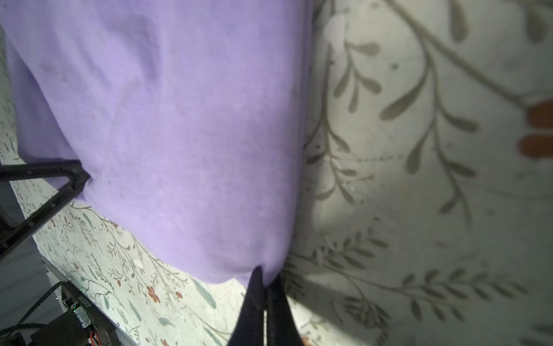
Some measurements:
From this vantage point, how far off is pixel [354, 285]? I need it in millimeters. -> 74 mm
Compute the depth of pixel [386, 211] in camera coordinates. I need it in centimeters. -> 6.2 cm
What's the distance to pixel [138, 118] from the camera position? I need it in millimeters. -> 85 mm
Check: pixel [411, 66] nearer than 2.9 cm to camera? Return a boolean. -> False
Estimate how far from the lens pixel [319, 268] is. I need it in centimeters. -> 8.0 cm
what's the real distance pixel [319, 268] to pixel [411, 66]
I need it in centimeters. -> 7.2 cm
